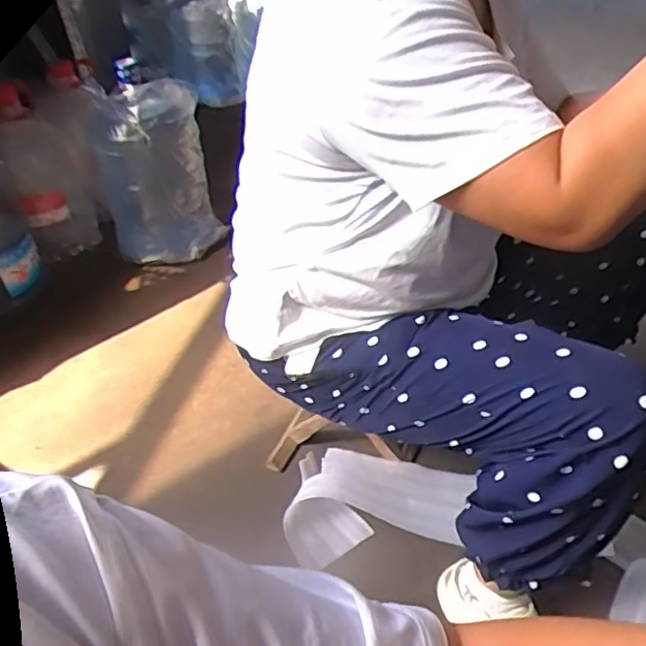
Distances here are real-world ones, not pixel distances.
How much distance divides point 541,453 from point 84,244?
1.329m

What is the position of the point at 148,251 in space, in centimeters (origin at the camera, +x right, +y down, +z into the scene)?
(-44.1, -18.1, 158.6)

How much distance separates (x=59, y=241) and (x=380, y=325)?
3.661 feet

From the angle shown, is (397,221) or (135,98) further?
(135,98)

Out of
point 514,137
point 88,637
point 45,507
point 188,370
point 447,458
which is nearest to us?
point 88,637

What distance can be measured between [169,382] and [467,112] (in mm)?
933

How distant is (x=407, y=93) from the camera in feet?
1.706

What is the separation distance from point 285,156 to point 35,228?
1.061m

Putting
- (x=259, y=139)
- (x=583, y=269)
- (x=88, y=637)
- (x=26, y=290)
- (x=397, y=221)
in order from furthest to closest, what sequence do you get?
(x=26, y=290)
(x=583, y=269)
(x=259, y=139)
(x=397, y=221)
(x=88, y=637)

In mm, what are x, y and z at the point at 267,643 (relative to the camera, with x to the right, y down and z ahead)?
(-20, 118, 231)

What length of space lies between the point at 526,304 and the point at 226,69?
1574 mm

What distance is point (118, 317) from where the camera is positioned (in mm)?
1521

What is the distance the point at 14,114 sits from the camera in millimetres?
1430

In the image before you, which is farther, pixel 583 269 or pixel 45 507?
pixel 583 269

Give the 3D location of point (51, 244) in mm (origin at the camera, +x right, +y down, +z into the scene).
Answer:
(-675, -196, 1563)

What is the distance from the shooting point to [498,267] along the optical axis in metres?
0.870

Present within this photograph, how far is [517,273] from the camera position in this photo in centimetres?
88.2

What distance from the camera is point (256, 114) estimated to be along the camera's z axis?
2.328 ft

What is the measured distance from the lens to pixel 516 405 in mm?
637

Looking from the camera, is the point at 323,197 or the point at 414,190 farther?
the point at 323,197

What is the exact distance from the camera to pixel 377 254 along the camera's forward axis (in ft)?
2.242

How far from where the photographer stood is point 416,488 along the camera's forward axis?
106.1 centimetres

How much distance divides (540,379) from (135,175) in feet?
3.643
